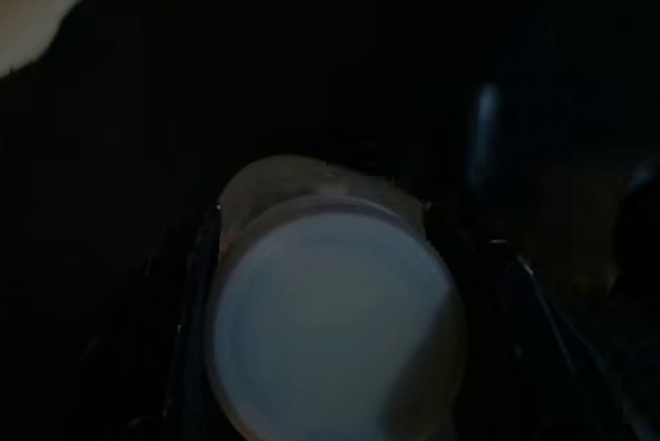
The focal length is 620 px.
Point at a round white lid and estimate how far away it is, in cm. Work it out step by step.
Location: (336, 348)
Endpoints: (206, 340), (462, 340)
Size in the image = 462 - 206 = 256 px
True size ≈ 3.5 cm
Depth = focal length × true size / size in the image = 620 × 3.5 / 256 = 8.5 cm
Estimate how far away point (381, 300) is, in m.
0.086
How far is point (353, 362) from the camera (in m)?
0.086
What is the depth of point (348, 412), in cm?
8.6
